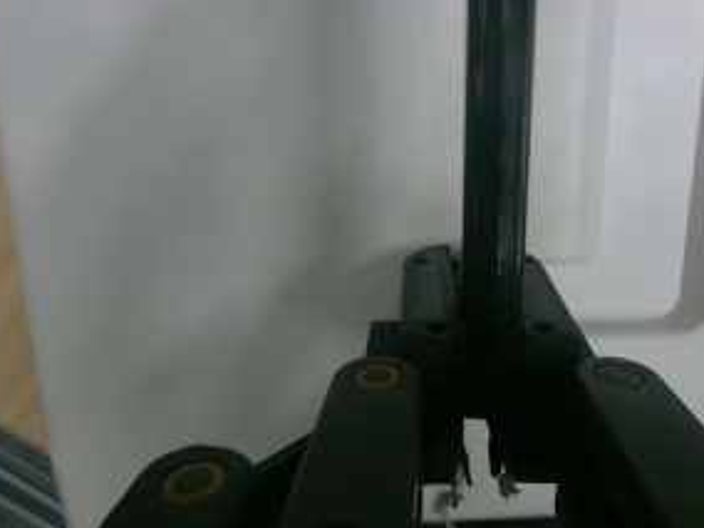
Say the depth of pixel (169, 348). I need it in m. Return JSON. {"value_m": 0.145}
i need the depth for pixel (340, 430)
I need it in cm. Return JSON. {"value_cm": 6.4}
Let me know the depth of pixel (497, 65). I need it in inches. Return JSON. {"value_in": 2.7}
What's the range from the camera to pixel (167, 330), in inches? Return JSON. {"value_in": 5.7}
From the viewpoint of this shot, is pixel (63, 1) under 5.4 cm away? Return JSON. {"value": false}
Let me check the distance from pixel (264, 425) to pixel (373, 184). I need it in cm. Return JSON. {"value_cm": 7.1}
